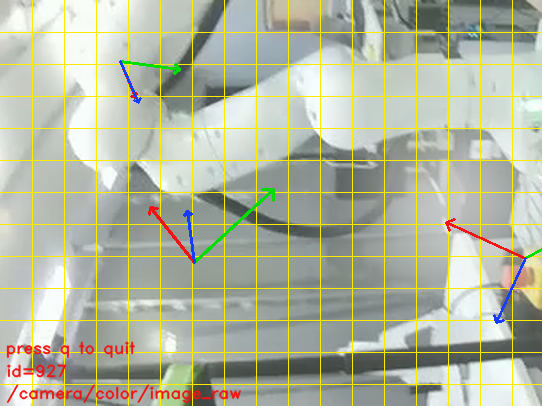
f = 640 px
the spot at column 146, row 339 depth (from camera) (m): 3.9
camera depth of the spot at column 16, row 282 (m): 3.5
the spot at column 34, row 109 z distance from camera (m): 3.7
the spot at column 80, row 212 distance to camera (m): 4.5
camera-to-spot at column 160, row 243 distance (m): 4.7
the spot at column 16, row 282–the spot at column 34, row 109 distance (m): 1.0
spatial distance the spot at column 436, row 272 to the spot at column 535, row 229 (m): 3.4
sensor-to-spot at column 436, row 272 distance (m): 4.4
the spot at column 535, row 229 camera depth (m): 1.0
